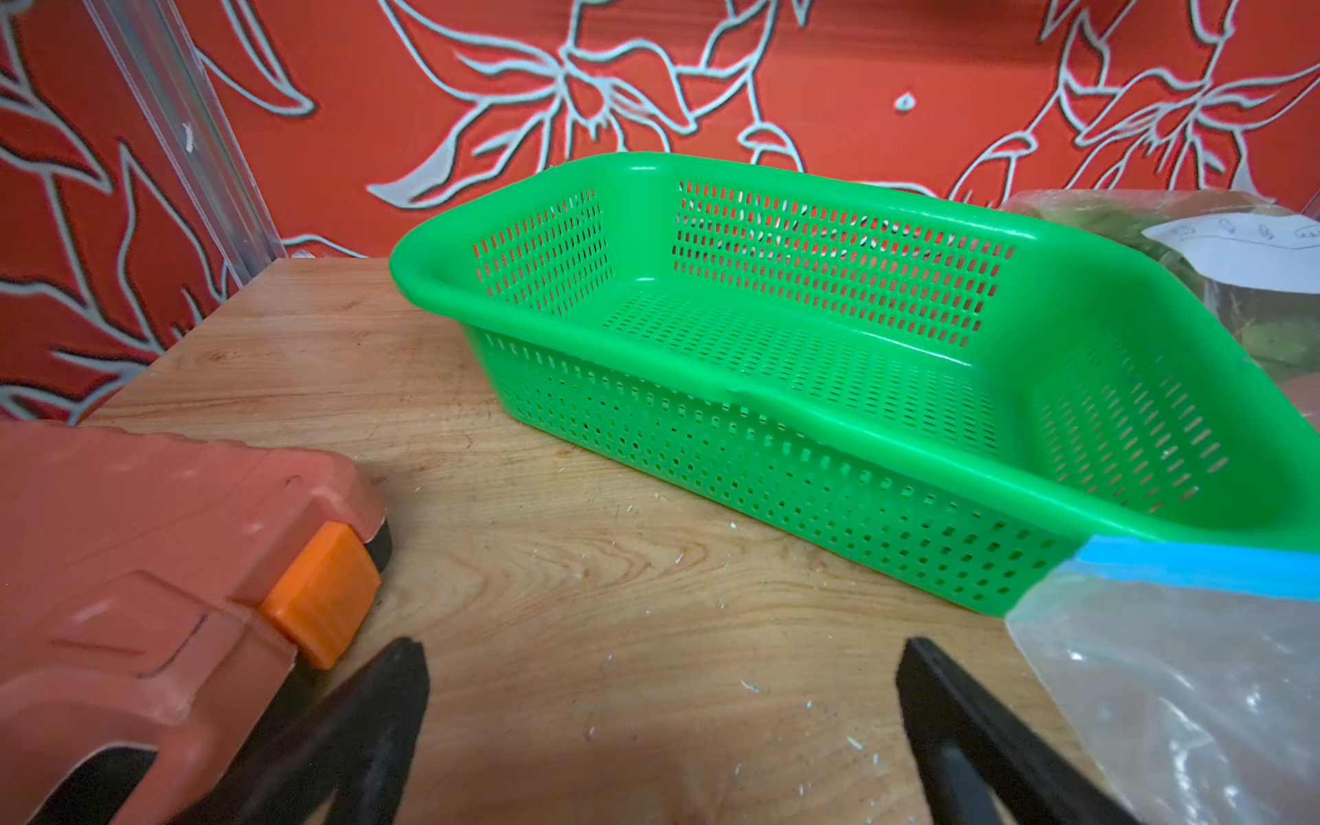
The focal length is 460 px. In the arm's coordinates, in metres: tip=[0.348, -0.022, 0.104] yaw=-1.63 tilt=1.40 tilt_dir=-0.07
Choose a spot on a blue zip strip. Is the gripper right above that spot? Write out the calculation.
Blue zip strip: pixel (1175, 568)
Going straight down, the gripper lands at: (659, 805)
Offset right in the image ≈ 0.131 m
Offset up in the image ≈ 0.024 m
Image right, in the arm's axes = (cos(yaw), sin(yaw)) = (cos(-1.63), sin(-1.63)) = (-0.059, -0.998)
Image up, in the arm's axes = (-sin(yaw), cos(yaw)) = (0.998, -0.059)
Move = offset right × image right + offset up × image up = 0.131 × (-0.059, -0.998) + 0.024 × (0.998, -0.059) = (0.016, -0.132) m
Goal = tip + move = (0.348, -0.022) + (0.016, -0.132) = (0.364, -0.154) m
Distance to move = √(0.016² + (-0.132)²) = 0.133 m
Lined up (within 0.02 m)? 0.133 ≥ 0.02, so no
